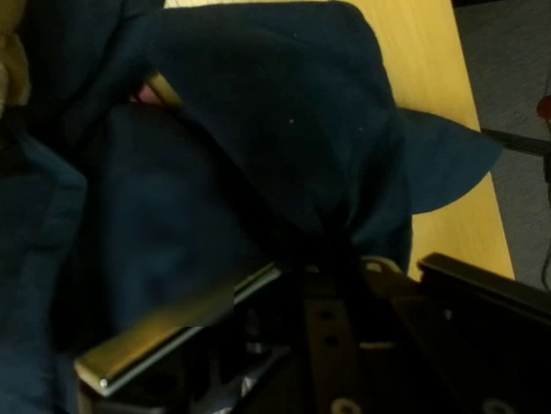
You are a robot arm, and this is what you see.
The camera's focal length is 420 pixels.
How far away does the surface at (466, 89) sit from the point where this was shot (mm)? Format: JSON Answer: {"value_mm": 296}
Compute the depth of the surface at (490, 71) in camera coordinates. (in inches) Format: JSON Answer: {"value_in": 45.8}
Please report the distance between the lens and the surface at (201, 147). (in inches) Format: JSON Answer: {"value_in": 7.6}
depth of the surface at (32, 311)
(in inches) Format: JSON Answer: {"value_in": 6.1}
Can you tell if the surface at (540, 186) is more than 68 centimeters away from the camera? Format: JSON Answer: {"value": true}
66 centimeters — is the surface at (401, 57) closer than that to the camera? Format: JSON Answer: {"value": true}
